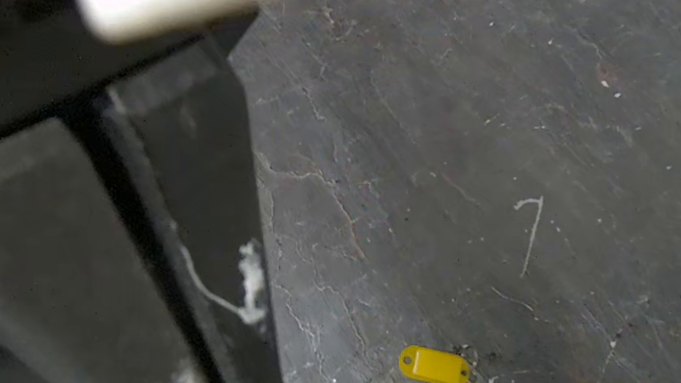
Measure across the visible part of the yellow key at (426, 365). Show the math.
True size ≈ 5.0 cm
Opposite edges: (400, 359), (471, 376)
Apparent size = √((471 - 400)² + (376 - 359)²) = 73 px
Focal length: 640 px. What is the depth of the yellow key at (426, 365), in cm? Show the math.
Depth = focal length × true size / apparent size = 640 × 5.0 / 73 = 43.8 cm
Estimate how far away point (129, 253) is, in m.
0.08
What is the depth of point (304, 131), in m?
0.52
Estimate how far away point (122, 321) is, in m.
0.08
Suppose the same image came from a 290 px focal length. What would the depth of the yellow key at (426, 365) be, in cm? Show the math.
Depth = focal length × true size / apparent size = 290 × 5.0 / 73 = 19.9 cm
